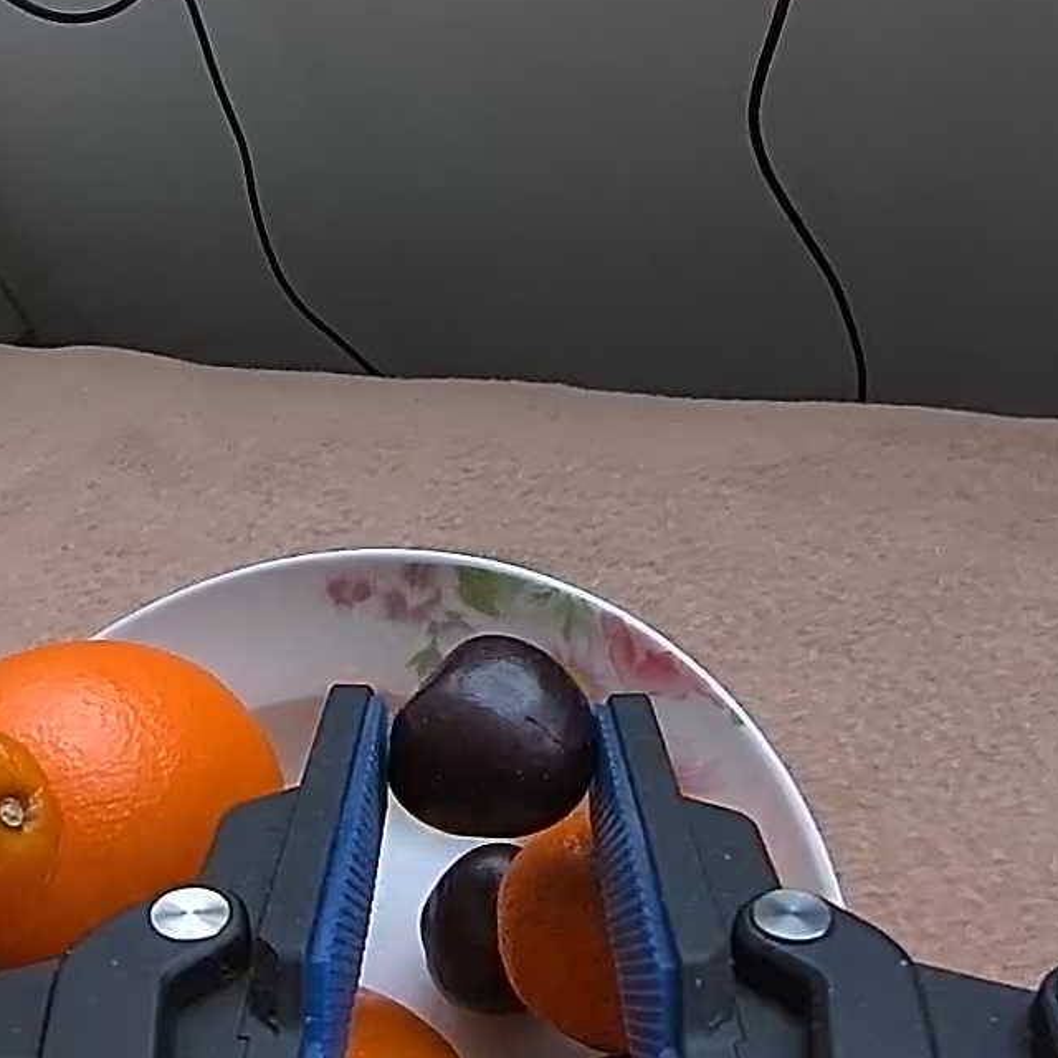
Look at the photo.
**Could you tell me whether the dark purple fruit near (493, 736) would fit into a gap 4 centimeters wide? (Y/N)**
Y

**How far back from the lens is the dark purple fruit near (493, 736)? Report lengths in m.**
Roughly 0.111 meters from the viewpoint.

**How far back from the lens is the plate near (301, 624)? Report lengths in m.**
Around 0.197 meters.

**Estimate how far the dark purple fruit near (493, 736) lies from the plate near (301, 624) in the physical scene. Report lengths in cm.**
Approximately 9.3 centimeters.

